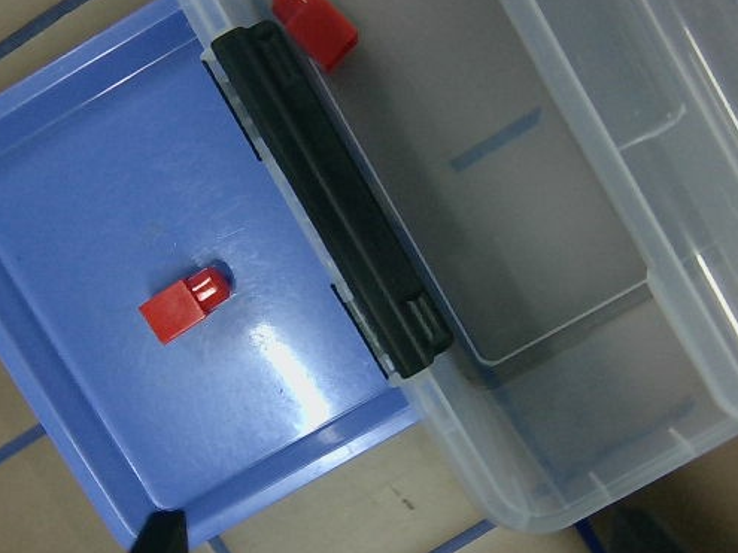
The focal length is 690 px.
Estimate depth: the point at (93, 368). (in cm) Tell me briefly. From the viewpoint of this photo, the point at (93, 368) is 50.0 centimetres away.
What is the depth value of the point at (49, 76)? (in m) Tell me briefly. From where the picture was taken, the point at (49, 76) is about 0.451 metres away.
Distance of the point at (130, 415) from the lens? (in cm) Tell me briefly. From the lens, the point at (130, 415) is about 50.4 centimetres away.
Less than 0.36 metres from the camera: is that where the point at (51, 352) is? no
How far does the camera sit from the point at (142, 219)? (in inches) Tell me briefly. Seen from the camera, the point at (142, 219) lies at a depth of 19.2 inches.
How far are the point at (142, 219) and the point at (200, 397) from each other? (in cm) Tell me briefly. distance from the point at (142, 219) to the point at (200, 397) is roughly 13.5 centimetres
